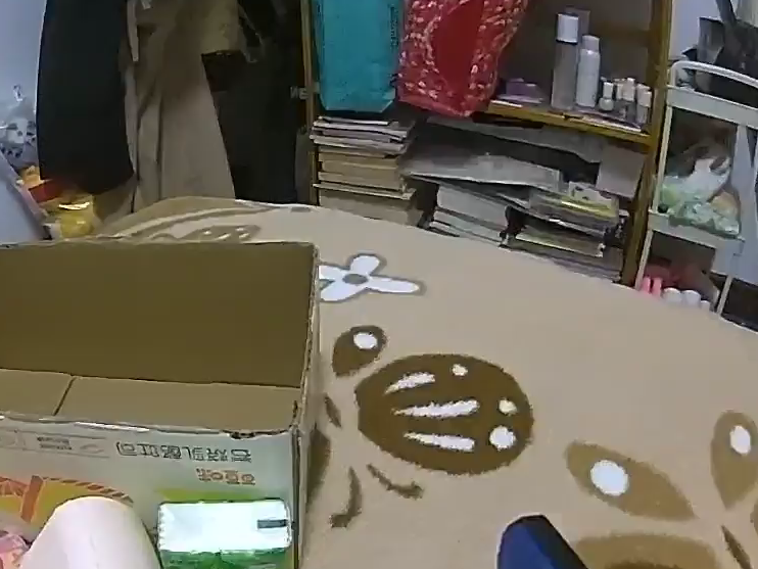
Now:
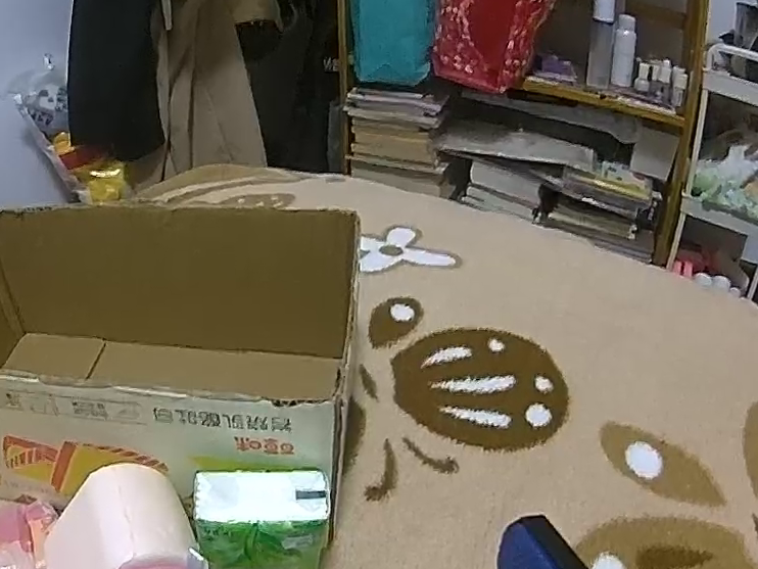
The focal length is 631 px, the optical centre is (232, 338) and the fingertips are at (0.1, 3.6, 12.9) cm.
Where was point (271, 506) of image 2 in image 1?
[234, 536]
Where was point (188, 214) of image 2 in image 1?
[153, 248]
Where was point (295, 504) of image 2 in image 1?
[258, 533]
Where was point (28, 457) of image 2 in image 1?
out of view
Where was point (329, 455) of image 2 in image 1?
[290, 484]
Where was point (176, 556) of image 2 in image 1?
out of view
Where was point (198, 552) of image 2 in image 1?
out of view
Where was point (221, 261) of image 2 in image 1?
[183, 295]
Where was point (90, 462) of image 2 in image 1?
[57, 495]
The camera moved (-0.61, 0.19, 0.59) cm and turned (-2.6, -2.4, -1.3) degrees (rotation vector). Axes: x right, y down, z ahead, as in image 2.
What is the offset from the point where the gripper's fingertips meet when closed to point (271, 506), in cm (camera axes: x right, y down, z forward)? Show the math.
Same point in image 1: (234, 536)
Lens distortion: too large to triangulate
Depth by eye ≈ 24.5 cm
Right of the camera ≈ 1.5 cm
Down from the camera ≈ 6.7 cm
From the fingertips = (right, down, depth) − fingertips = (1.5, 6.7, 24.5) − (0.1, 3.6, 12.9) = (1.4, 3.1, 11.6) cm
Between the fingers? no
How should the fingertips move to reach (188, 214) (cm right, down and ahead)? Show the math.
Same point in image 1: (153, 248)
Lens distortion: small
Corrected for the turn = (153, 248) rotated by (2.6, 2.4, 1.3) degrees = (182, 218)
Shift in x = 182 − 188 = -6 px, too small to triangulate
Depth by eye ≈ 35.8 cm
Right of the camera ≈ -2.6 cm
Down from the camera ≈ -7.2 cm
From the fingertips = (right, down, depth) − fingertips = (-2.6, -7.2, 35.8) − (0.1, 3.6, 12.9) = (-2.7, -10.8, 22.9) cm
Between the fingers? no
